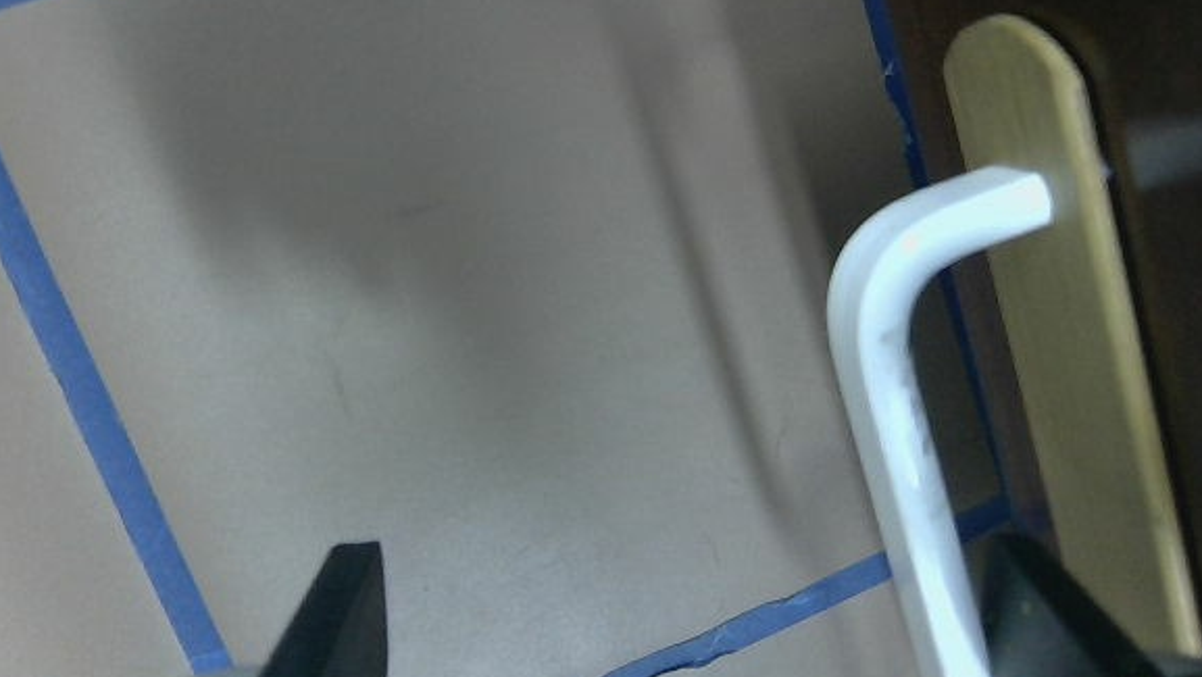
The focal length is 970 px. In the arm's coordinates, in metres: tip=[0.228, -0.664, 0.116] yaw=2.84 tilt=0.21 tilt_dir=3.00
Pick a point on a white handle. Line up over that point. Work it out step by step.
White handle: pixel (894, 373)
Spot straight below the gripper: (561, 384)
Offset right in the picture ≈ 0.041 m
Offset up in the picture ≈ 0.027 m
Picture right, in the arm's axes = (cos(yaw), sin(yaw)) = (cos(2.84), sin(2.84)) = (-0.955, 0.297)
Picture up, in the arm's axes = (-sin(yaw), cos(yaw)) = (-0.297, -0.955)
Move = offset right × picture right + offset up × picture up = 0.041 × (-0.955, 0.297) + 0.027 × (-0.297, -0.955) = (-0.047, -0.014) m
Target = tip + move = (0.228, -0.664) + (-0.047, -0.014) = (0.181, -0.678) m
Distance to move = √((-0.047)² + (-0.014)²) = 0.049 m
Already lined up (within 0.02 m)? 0.049 ≥ 0.02, so no
